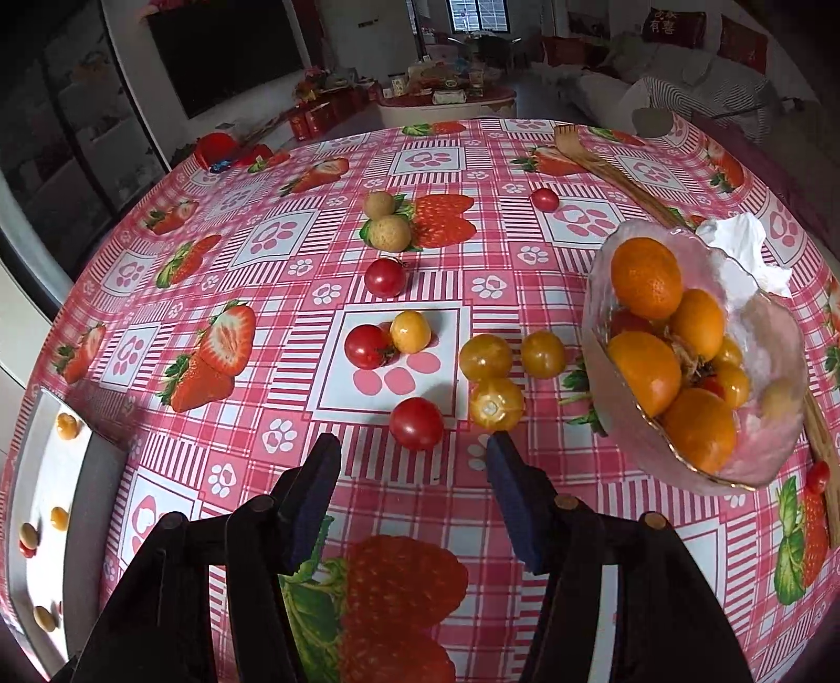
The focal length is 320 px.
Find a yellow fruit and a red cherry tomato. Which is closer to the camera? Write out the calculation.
Yellow fruit: at (649, 363), depth ≈ 9.5 cm
Red cherry tomato: at (415, 425), depth ≈ 12.0 cm
Comparison: 9.5 < 12.0
Closer: yellow fruit
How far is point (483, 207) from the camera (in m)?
0.221
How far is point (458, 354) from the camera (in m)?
0.153
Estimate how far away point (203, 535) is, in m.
0.063
